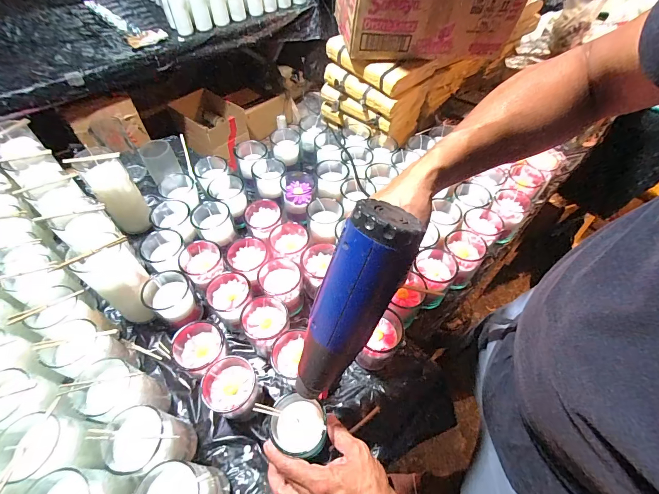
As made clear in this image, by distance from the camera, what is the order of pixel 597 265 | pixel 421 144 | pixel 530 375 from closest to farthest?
1. pixel 597 265
2. pixel 530 375
3. pixel 421 144

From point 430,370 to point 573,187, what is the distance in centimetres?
108.7

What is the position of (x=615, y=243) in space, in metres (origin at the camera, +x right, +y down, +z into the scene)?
(0.235, -0.003, 0.263)

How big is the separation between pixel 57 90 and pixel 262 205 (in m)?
1.017

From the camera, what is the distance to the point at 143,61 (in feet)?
3.888

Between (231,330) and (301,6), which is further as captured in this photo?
(301,6)

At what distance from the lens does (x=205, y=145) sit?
5.043 feet

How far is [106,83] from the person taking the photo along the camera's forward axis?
117.3cm

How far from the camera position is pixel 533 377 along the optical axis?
11.72 inches

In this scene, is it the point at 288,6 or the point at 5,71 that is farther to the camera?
the point at 288,6

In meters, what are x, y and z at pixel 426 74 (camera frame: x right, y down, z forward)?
(0.216, -0.386, 0.718)

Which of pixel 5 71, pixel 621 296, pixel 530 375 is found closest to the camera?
pixel 621 296

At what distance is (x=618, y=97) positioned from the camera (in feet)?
1.100

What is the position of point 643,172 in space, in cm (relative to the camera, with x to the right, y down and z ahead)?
(106.0, -25.2, 108.2)

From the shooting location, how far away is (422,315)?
56.4 centimetres

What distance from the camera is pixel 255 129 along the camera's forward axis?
182.2 centimetres

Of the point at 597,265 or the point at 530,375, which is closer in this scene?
the point at 597,265

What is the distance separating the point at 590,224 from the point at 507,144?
1.321m

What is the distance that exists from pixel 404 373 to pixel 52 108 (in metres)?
1.401

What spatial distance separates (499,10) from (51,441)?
983 millimetres

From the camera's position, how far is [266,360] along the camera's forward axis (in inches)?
20.77

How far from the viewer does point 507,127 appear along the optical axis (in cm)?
35.1

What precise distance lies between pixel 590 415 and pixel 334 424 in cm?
28.4
